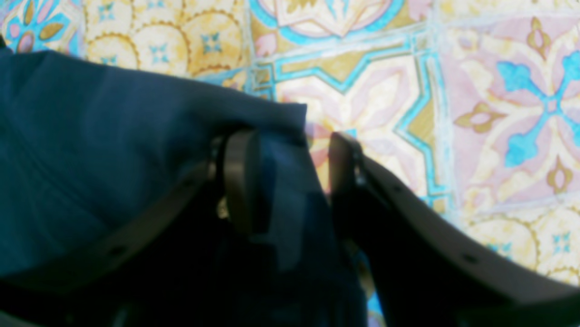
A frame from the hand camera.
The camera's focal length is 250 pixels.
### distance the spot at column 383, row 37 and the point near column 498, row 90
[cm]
It comes to 5 cm.

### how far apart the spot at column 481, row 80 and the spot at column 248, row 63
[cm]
That's roughly 11 cm.

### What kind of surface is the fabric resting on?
A colourful, tile-patterned surface

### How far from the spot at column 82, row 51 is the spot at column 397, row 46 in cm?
~16 cm

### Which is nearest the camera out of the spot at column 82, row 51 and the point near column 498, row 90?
The point near column 498, row 90 is in front.

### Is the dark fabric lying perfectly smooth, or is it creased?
The dark fabric is creased, with visible folds and wrinkles.

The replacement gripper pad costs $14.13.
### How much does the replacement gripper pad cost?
$14.13

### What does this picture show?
A close-up of dark blue fabric on a colourful patterned surface, with dark, blurry gripper fingers in front of it.

